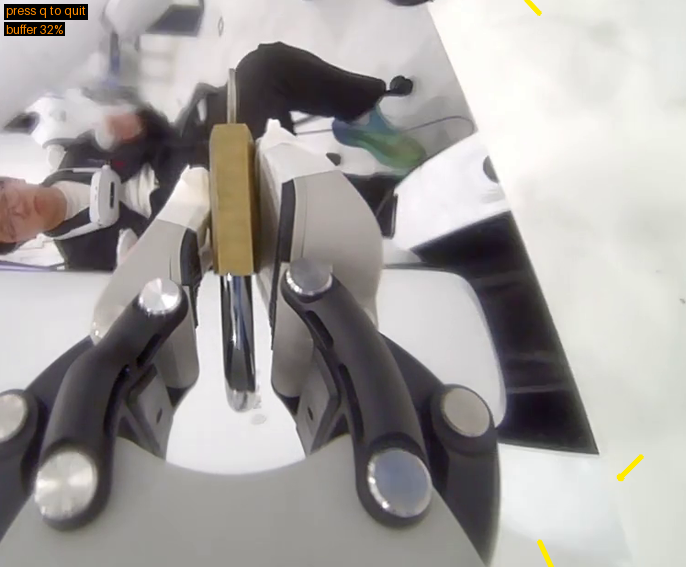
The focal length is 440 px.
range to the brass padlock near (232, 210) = 9.4 centimetres
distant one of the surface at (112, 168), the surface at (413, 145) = The surface at (413, 145)
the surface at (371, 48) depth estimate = 143.4 centimetres
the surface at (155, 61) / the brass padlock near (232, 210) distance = 375.5 centimetres
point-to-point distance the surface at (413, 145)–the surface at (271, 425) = 108.6 centimetres
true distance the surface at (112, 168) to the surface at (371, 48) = 96.0 centimetres
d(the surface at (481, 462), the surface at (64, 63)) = 45.1 centimetres
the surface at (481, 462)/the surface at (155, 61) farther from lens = The surface at (155, 61)
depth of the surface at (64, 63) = 34.4 centimetres
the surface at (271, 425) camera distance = 34.6 centimetres
